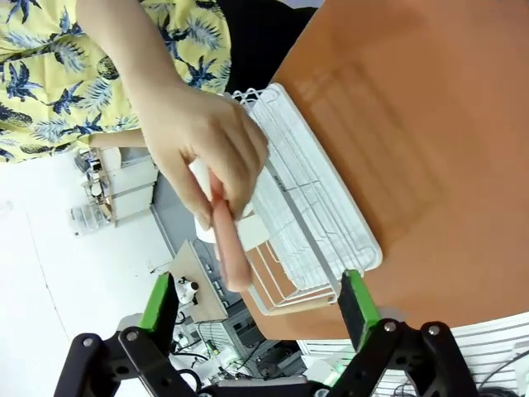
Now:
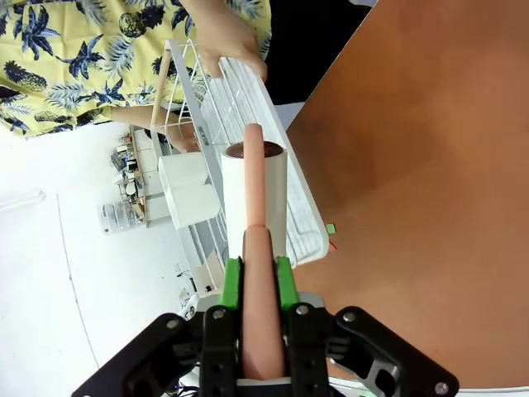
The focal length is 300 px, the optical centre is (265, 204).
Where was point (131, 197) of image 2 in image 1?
[98, 197]
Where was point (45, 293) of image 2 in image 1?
[24, 304]
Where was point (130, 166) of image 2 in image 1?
[94, 167]
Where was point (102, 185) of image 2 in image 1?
[68, 189]
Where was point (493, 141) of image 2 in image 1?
[427, 114]
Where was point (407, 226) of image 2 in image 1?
[361, 191]
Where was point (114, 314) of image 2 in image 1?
[93, 317]
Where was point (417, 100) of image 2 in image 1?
[362, 84]
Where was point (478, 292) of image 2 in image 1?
[429, 241]
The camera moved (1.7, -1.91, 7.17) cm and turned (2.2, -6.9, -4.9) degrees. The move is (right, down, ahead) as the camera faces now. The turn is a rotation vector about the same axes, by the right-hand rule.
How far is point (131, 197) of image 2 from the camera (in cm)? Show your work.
In image 1: (98, 197)
Lens distortion: too large to triangulate
Depth by eye ≈ 426.5 cm
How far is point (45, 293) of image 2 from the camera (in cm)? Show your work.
In image 1: (24, 304)
Lens distortion: too large to triangulate
Depth by eye ≈ 358.0 cm
